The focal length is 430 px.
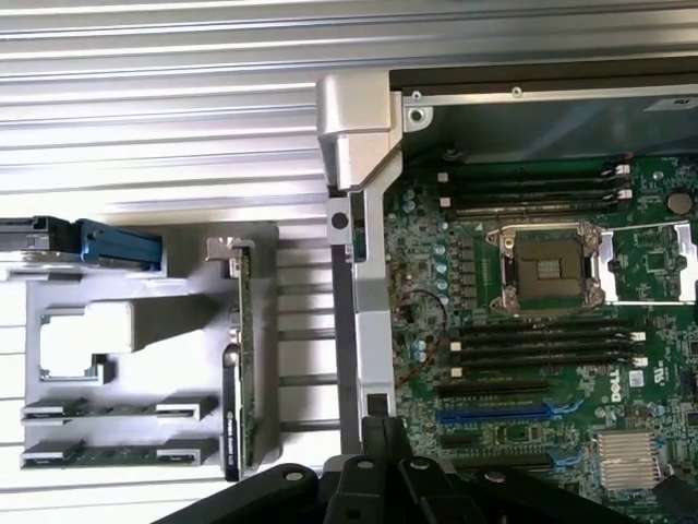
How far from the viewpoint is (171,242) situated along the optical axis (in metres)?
0.34

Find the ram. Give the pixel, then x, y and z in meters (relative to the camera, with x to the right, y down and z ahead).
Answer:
(125, 412), at (-0.186, 0.122, 0.357)

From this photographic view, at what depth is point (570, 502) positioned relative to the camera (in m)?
0.09

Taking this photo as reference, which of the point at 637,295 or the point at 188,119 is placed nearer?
the point at 637,295

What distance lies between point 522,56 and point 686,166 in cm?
16.9

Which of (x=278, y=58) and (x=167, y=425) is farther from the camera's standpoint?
(x=278, y=58)

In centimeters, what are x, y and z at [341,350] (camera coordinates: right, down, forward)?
(-0.5, 7.1, 36.2)

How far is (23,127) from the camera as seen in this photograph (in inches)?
15.23

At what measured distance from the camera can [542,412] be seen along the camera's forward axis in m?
0.35

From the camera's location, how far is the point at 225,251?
0.28 meters

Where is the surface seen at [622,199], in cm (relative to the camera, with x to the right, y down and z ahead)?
(22.4, -5.5, 34.7)

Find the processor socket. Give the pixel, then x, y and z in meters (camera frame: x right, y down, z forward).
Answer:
(545, 268), at (0.166, 0.001, 0.359)

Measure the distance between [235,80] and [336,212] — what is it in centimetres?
23.7

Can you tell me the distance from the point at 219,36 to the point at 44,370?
0.33 meters

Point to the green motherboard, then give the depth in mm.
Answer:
(522, 426), 355 mm

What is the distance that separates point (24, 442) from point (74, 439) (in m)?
0.04

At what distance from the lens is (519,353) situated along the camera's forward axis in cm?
35.5

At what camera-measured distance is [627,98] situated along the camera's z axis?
0.22 meters

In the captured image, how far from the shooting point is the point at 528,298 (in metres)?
0.36

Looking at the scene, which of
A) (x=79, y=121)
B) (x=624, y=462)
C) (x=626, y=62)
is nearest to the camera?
(x=626, y=62)
